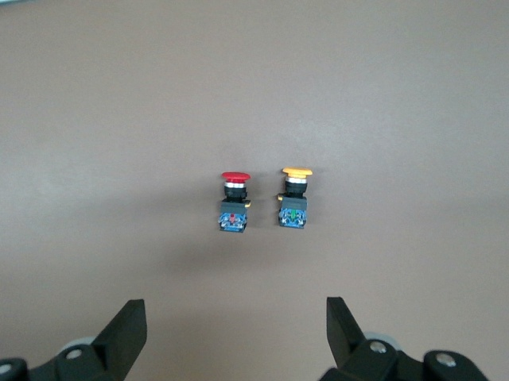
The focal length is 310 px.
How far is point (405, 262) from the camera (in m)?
0.42
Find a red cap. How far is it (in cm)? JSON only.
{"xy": [237, 178], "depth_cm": 39.5}
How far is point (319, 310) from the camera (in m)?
0.44
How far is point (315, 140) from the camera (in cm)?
41.5
